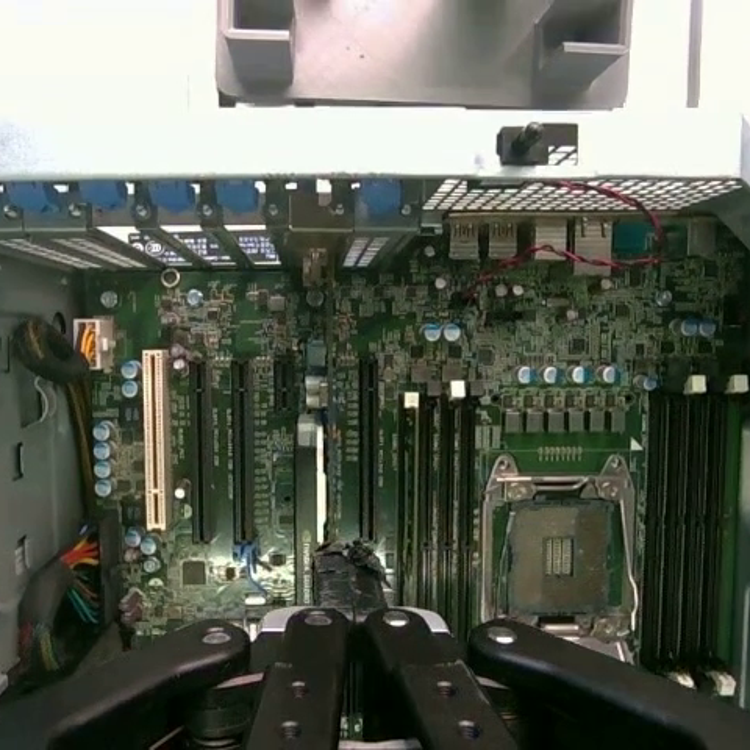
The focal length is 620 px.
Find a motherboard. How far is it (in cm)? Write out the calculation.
Location: (433, 410)
Edges: (96, 447), (732, 447)
Apparent size = 732 − 96 = 636 px
Real size ≈ 31.2 cm
Distance from the camera = focal length × real size / apparent size = 620 × 31.2 / 636 = 30.4 cm
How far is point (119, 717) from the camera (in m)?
0.080
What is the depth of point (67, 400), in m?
0.291
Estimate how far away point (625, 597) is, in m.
0.307
